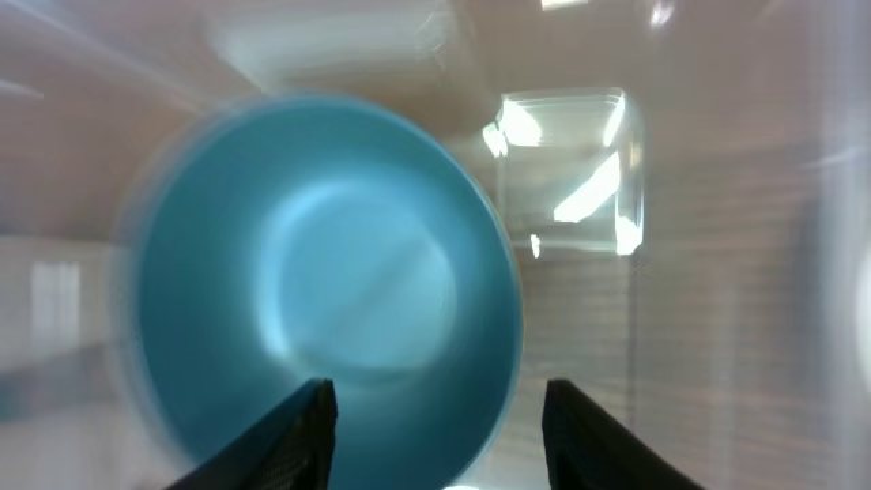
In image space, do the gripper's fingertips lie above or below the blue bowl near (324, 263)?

Below

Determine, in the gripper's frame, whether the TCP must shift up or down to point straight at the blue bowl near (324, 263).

Down

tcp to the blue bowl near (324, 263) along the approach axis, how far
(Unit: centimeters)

12.2 cm

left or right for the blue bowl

Left

